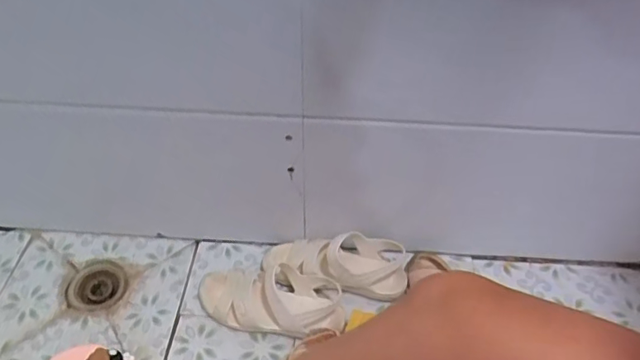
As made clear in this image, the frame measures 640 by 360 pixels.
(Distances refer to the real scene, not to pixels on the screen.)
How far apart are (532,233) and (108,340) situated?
73.6cm

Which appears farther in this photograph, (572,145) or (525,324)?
(572,145)

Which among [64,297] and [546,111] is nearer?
[546,111]

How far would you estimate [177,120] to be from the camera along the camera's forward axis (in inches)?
31.30

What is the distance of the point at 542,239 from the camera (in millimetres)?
903

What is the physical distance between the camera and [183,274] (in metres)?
0.925

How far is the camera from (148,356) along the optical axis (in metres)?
0.797

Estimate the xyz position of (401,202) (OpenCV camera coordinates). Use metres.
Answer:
(0.139, 0.039, 0.868)

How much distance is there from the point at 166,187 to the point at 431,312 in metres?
0.614

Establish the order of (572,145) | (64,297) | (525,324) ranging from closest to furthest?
1. (525,324)
2. (572,145)
3. (64,297)

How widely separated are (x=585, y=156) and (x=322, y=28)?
0.438m

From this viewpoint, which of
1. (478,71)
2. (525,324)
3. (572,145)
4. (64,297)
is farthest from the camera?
(64,297)

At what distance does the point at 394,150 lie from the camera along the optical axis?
2.557ft

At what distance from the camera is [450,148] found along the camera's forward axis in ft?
2.513

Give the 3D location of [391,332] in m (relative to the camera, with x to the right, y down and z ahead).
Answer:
(0.064, 0.137, 0.458)

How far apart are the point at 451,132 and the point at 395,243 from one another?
9.89 inches

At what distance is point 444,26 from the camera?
1.953ft

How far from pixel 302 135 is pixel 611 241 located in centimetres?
57.6

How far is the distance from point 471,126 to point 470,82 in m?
0.073

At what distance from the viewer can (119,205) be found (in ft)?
3.135

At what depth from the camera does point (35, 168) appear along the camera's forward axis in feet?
2.970

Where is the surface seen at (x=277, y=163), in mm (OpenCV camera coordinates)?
(-68, -27, 813)

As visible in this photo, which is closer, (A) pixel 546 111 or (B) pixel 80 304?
(A) pixel 546 111
